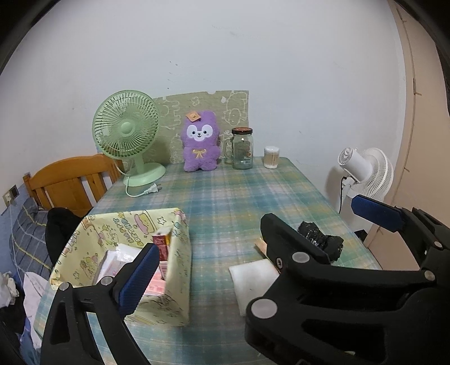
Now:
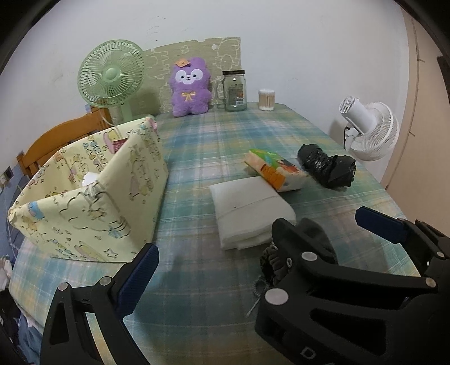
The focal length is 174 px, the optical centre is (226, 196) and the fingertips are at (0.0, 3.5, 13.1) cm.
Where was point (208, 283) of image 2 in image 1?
[232, 338]
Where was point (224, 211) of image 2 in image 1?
[242, 291]
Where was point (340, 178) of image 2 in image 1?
[331, 255]
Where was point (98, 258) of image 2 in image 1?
[147, 323]
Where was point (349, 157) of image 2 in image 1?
[338, 238]
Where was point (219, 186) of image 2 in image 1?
[236, 268]
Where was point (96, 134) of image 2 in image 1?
[127, 212]
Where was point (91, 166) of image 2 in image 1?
[121, 238]
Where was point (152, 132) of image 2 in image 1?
[183, 225]
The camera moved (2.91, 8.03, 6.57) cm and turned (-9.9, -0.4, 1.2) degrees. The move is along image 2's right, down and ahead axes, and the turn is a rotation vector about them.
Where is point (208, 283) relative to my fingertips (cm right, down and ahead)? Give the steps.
In image 1: (232, 338)
Lens distortion: too large to triangulate
Depth by eye: about 13.7 cm
Right of the camera: about -1.6 cm
Down from the camera: about 7.7 cm
From the fingertips = (right, down, depth) - fingertips = (-1.6, 7.7, 13.7) - (0.0, 3.5, 13.1) = (-1.6, 4.2, 0.6) cm
Would the fingertips close on that exact spot? no
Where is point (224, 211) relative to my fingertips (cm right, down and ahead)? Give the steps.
In image 1: (242, 291)
Lens distortion: too large to triangulate
Depth by eye: about 17.3 cm
Right of the camera = (x - centre x) * depth / focal length = (224 - 226) * 17.3 / 174 = -0.2 cm
Down from the camera = (y - centre y) * depth / focal length = (211 - 196) * 17.3 / 174 = 1.5 cm
From the fingertips = (right, down, depth) - fingertips = (-0.2, 1.5, 17.3) - (0.0, 3.5, 13.1) = (-0.2, -2.0, 4.2) cm
Would the fingertips close on that exact spot? no
